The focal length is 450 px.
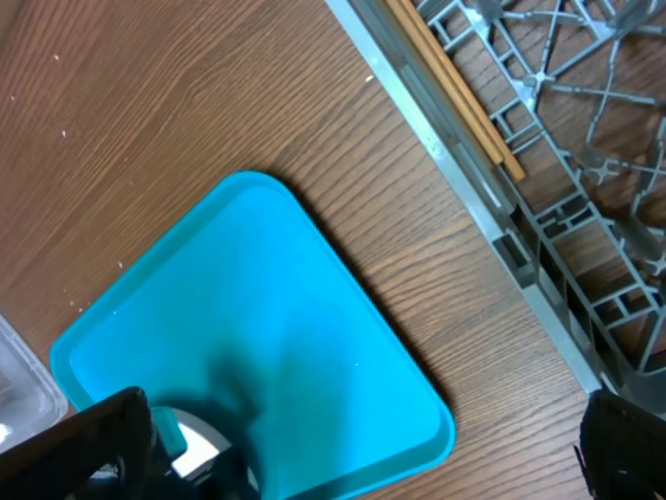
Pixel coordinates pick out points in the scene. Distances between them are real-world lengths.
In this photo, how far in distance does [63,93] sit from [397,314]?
37.8cm

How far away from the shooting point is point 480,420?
37.0cm

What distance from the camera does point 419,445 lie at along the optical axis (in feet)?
1.305

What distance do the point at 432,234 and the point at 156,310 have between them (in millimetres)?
302

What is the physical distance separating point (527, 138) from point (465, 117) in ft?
0.145

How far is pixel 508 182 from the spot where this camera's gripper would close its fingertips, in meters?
0.240

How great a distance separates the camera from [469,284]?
340mm

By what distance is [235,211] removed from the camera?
40.3 cm

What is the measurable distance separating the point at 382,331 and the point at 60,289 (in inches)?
15.11

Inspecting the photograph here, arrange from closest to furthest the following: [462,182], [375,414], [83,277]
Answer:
[462,182] < [375,414] < [83,277]

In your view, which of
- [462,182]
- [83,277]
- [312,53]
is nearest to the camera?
[462,182]

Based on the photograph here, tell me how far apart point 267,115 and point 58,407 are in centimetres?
48.2

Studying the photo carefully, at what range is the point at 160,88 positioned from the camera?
39.9 centimetres

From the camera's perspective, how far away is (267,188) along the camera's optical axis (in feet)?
1.256

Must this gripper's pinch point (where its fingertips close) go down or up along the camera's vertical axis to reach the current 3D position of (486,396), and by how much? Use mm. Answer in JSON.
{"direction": "down", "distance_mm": 86}

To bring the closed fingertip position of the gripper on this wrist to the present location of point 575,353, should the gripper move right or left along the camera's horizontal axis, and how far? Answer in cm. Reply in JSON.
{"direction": "right", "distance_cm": 11.7}

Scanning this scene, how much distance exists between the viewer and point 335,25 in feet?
1.061

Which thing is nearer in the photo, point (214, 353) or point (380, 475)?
point (380, 475)

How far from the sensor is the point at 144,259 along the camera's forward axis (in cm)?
45.1

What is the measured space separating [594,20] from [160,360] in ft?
1.607

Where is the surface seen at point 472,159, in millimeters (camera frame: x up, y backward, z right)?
(51, -248, 79)

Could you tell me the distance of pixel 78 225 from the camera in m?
0.490

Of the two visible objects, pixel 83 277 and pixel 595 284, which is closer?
pixel 595 284

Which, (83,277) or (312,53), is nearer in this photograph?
(312,53)

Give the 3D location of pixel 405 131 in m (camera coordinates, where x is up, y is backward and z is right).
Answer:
(0.087, -0.325, 0.054)

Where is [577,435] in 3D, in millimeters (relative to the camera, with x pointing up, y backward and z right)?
(-146, -340, 194)

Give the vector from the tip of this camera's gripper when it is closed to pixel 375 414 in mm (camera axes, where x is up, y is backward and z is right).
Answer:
(-115, -313, 32)
